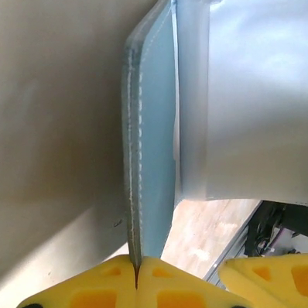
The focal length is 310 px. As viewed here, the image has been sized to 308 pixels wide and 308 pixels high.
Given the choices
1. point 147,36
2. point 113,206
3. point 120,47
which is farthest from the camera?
point 113,206

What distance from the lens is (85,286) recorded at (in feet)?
0.229

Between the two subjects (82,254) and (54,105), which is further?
(82,254)

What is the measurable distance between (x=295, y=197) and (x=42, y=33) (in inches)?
4.92

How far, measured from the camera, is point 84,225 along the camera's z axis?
111 millimetres

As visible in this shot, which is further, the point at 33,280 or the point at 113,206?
the point at 113,206

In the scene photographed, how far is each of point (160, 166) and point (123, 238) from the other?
4.7cm

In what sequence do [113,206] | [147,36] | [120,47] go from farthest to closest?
[113,206]
[120,47]
[147,36]

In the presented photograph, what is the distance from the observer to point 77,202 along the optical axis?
0.342 feet

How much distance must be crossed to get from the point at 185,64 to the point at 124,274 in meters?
0.077

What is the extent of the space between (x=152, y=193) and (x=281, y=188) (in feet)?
0.233

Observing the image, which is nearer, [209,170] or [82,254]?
[82,254]

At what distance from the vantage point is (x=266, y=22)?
109 mm

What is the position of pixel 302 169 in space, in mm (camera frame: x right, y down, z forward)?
(64, 7, 135)

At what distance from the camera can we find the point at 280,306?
10.3 centimetres

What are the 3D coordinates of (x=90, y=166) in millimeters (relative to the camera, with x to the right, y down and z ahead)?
(-22, 4, 105)

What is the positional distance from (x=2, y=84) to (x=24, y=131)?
0.014 m

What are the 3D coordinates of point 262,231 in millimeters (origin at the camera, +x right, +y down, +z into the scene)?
(124, 89, 355)

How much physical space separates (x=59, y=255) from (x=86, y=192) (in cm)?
2.4

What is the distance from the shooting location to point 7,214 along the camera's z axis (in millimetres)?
82

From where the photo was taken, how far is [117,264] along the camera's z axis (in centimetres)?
8.3

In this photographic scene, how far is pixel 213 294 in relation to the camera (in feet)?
0.224

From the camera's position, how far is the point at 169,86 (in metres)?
0.109
